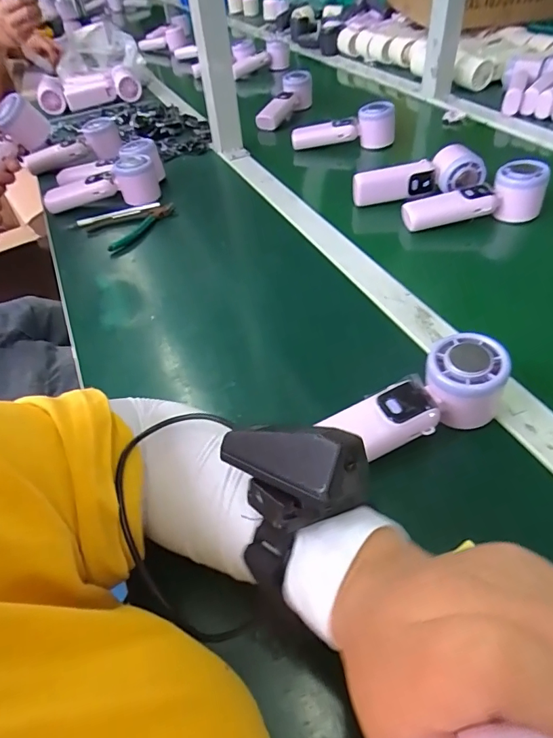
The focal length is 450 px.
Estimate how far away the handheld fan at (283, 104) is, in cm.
88.2
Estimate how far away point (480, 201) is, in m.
0.537
